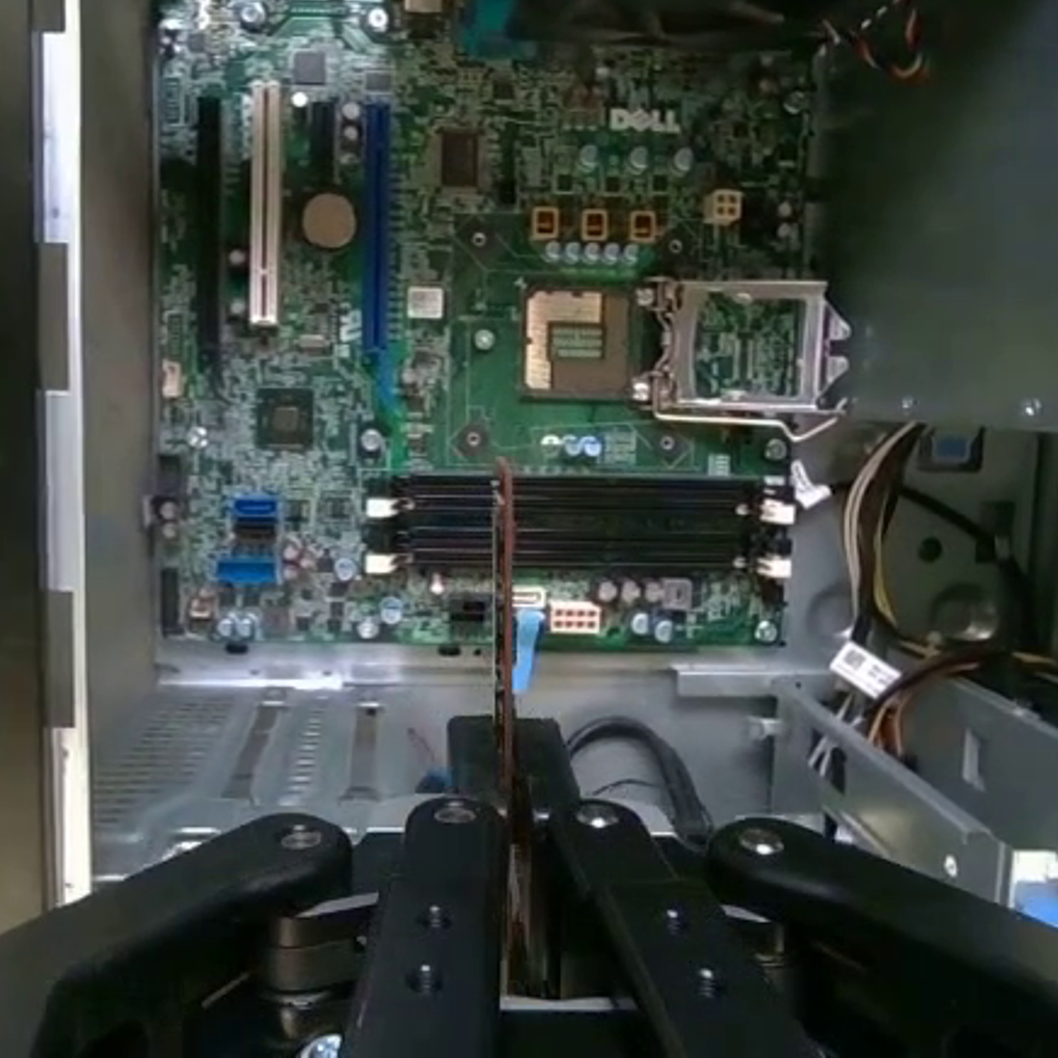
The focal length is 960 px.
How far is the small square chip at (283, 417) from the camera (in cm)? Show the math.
True span ≈ 2.3 cm
Opposite edges: (283, 389), (283, 450)
Span in pixels = 450 - 389 = 61 px
Distance = focal length * true span / span in pixels = 960 * 2.3 / 61 = 36.2 cm
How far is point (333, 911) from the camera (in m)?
0.106
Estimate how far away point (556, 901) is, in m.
0.110
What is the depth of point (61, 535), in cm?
21.5
